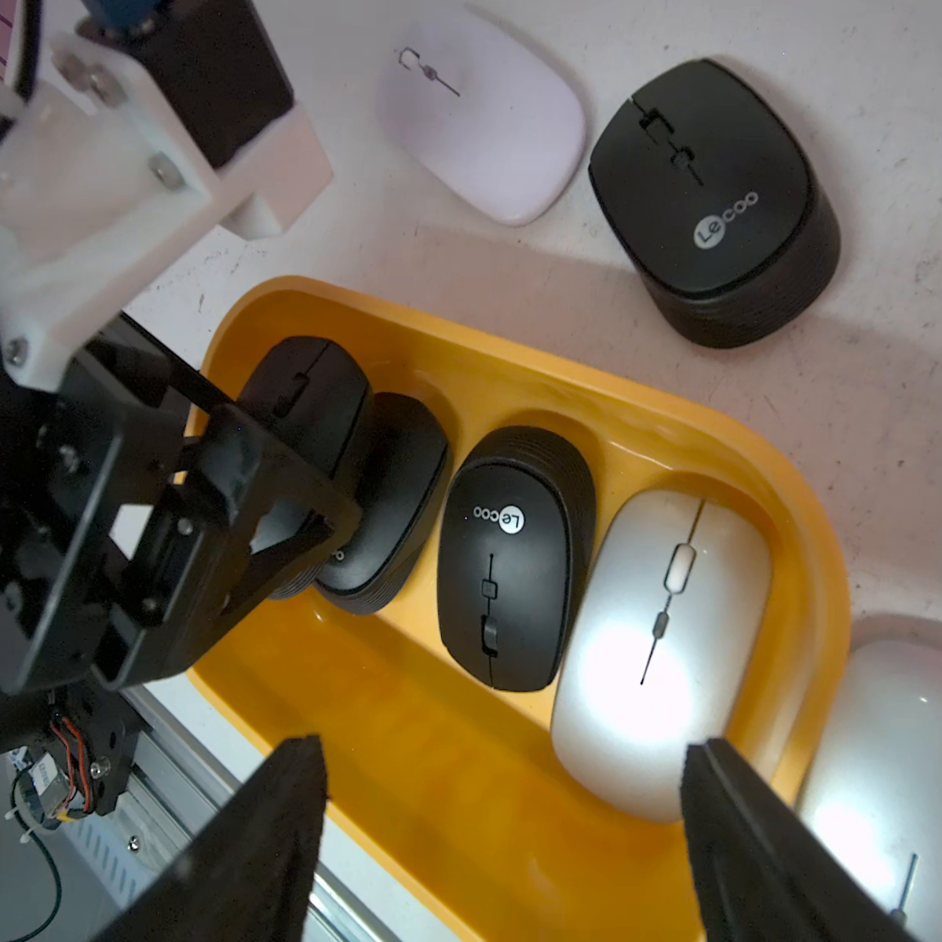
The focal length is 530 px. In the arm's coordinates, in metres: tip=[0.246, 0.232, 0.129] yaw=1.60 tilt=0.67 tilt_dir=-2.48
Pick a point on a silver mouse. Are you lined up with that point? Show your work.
Silver mouse: at (666, 654)
Going straight down, the gripper lands at: (638, 646)
Offset right in the picture ≈ 0.010 m
Offset up in the picture ≈ -0.001 m
Picture right, in the arm's axes = (cos(yaw), sin(yaw)) = (cos(1.60), sin(1.60)) = (-0.029, 1.000)
Picture up, in the arm's axes = (-sin(yaw), cos(yaw)) = (-1.000, -0.029)
Move = offset right × picture right + offset up × picture up = 0.010 × (-0.029, 1.000) + (-0.001) × (-1.000, -0.029) = (0.001, 0.010) m
New position = tip + move = (0.246, 0.232) + (0.001, 0.010) = (0.247, 0.242) m
Distance to move = √(0.001² + 0.010²) = 0.010 m
Lined up (within 0.02 m)? 0.010 < 0.02, so yes
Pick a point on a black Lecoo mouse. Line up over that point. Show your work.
Black Lecoo mouse: at (503, 562)
Going straight down, the gripper lands at: (638, 646)
Offset right in the picture ≈ -0.049 m
Offset up in the picture ≈ 0.024 m
Picture right, in the arm's axes = (cos(yaw), sin(yaw)) = (cos(1.60), sin(1.60)) = (-0.029, 1.000)
Picture up, in the arm's axes = (-sin(yaw), cos(yaw)) = (-1.000, -0.029)
Move = offset right × picture right + offset up × picture up = -0.049 × (-0.029, 1.000) + 0.024 × (-1.000, -0.029) = (-0.023, -0.050) m
New position = tip + move = (0.246, 0.232) + (-0.023, -0.050) = (0.223, 0.182) m
Distance to move = √((-0.023)² + (-0.050)²) = 0.055 m
Already lined up (within 0.02 m)? 0.055 ≥ 0.02, so no
